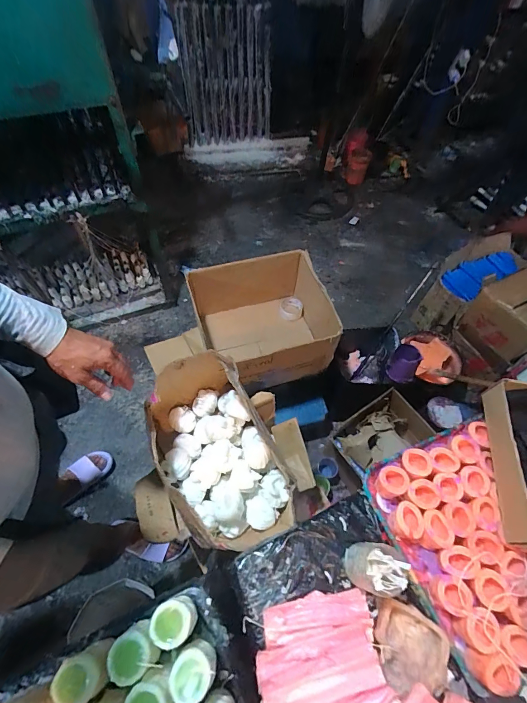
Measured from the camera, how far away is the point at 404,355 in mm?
1098

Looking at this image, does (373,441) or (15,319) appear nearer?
(15,319)

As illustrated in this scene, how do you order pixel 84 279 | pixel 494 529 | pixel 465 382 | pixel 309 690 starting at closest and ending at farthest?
pixel 309 690
pixel 494 529
pixel 465 382
pixel 84 279

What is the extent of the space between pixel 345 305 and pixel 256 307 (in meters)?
0.519

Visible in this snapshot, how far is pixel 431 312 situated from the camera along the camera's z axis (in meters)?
1.541

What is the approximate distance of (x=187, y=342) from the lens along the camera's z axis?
1.252 m

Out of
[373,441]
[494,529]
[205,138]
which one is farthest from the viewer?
[205,138]

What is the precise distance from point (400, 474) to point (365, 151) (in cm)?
214.7

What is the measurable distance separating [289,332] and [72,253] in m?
1.081

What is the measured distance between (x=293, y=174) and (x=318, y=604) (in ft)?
7.287

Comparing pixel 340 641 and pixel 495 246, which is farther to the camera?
pixel 495 246

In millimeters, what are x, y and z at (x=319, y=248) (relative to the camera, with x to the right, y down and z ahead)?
(310, -566, 1892)

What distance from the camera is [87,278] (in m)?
1.546

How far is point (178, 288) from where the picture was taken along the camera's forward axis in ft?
5.426

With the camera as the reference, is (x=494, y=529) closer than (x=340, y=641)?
No

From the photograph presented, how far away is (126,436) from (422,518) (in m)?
1.124

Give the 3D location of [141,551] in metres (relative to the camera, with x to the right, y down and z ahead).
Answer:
(-0.403, 0.656, 1.131)

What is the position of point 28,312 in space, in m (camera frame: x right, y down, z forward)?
(-0.330, -0.055, 0.483)

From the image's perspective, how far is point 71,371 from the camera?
0.510m

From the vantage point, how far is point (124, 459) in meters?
1.309

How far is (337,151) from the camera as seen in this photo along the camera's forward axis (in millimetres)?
2199

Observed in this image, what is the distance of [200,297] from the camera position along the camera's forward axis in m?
1.229

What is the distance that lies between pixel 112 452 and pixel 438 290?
4.904 feet
